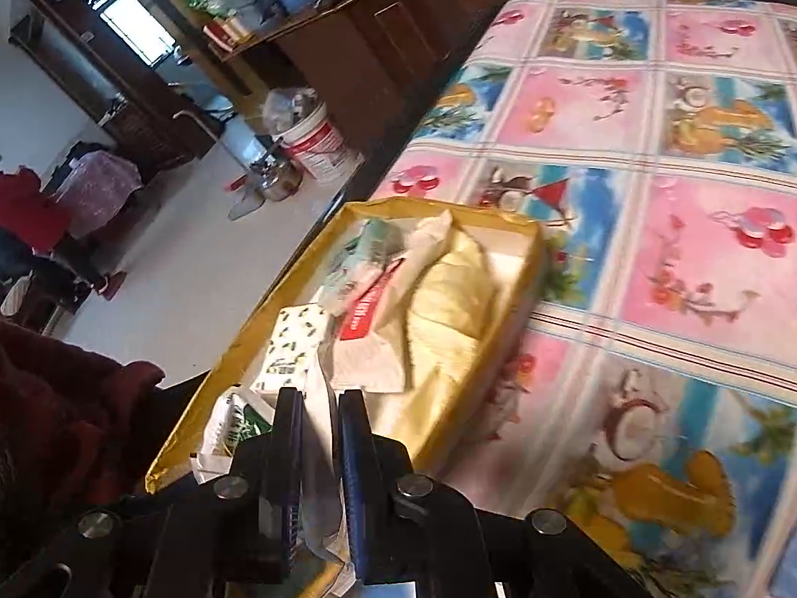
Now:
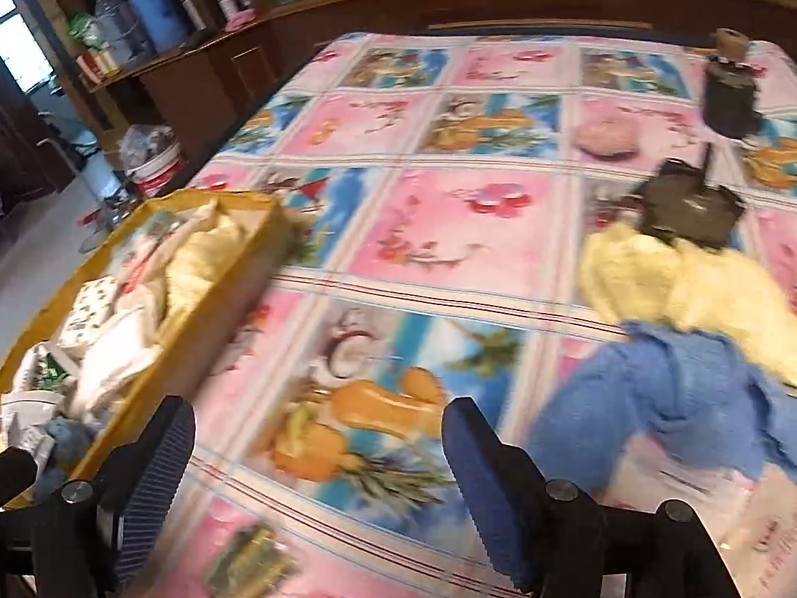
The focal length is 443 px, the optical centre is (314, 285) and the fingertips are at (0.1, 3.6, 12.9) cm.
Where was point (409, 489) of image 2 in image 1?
[684, 590]
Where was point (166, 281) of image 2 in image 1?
[404, 327]
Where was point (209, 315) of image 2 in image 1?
[478, 381]
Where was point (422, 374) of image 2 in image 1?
[707, 459]
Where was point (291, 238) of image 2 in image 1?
[547, 265]
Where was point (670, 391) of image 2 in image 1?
out of view
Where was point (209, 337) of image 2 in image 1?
[472, 403]
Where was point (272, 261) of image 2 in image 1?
[533, 298]
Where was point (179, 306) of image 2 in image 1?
[432, 366]
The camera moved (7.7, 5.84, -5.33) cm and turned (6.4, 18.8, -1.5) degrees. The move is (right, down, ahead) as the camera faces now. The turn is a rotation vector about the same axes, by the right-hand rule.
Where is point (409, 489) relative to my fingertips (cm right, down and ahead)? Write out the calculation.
Match in image 1: (684, 590)
Lens distortion: too large to triangulate
Estimated depth ~ 19.3 cm
Right of the camera ~ 4.6 cm
Down from the camera ~ 9.8 cm
From the fingertips = (right, down, depth) - fingertips = (4.6, 9.8, 19.3) - (0.1, 3.6, 12.9) = (4.5, 6.2, 6.4) cm
Between the fingers? no
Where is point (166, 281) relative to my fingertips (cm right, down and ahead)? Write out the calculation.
Match in image 1: (404, 327)
Lens distortion: small
Without the rotation = (404, 327) rotated by (-6.4, -18.8, 1.5) degrees = (255, 378)
Shift in y = 378 - 281 = 97 px
Pixels from centre = 378 - 285 = 93 px
Depth = (focal length * move down - pixels from centre * move ahead) / shift = (443 * 5.84 - 93 * (-5.33)) / 97 = (2587.12 - (-495.69)) / 97 = 3082.81 / 97 = 31.8 cm
Right of the camera ~ -11.2 cm
Down from the camera ~ -0.3 cm
From the fingertips = (right, down, depth) - fingertips = (-11.2, -0.3, 31.8) - (0.1, 3.6, 12.9) = (-11.3, -3.9, 18.9) cm
Between the fingers? no
